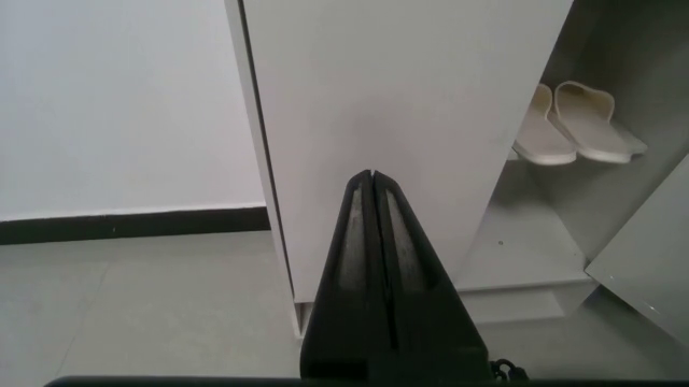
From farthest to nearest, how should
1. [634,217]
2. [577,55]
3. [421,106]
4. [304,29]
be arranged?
1. [577,55]
2. [634,217]
3. [421,106]
4. [304,29]

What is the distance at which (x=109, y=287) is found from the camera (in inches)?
31.64

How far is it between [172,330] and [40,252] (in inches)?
17.21

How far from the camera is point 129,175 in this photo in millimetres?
771

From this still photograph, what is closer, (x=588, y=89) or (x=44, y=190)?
(x=588, y=89)

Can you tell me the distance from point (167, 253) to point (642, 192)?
970 mm

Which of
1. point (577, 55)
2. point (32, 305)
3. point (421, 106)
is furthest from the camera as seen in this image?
point (32, 305)

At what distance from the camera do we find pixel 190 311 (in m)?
0.768

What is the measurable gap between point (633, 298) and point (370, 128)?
1.842 feet

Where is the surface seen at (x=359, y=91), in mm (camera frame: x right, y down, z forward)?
(16, -100, 333)

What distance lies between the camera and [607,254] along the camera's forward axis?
0.593 meters

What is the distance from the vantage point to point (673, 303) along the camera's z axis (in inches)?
20.90

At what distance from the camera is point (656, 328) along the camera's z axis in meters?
0.739

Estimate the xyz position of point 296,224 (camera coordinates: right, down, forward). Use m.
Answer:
(-0.058, 0.034, 0.452)

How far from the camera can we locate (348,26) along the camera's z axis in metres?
0.291

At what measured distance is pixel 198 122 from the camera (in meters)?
0.691

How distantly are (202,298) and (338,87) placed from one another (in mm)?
644

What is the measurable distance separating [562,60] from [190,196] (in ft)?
2.750

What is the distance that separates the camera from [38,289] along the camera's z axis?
80.2cm

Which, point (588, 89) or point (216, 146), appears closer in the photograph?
point (588, 89)

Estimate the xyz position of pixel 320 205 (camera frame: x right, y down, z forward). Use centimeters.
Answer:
(-2.6, 1.0, 43.3)

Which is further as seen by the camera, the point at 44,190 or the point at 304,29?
the point at 44,190

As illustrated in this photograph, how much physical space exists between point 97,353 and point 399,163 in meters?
0.733
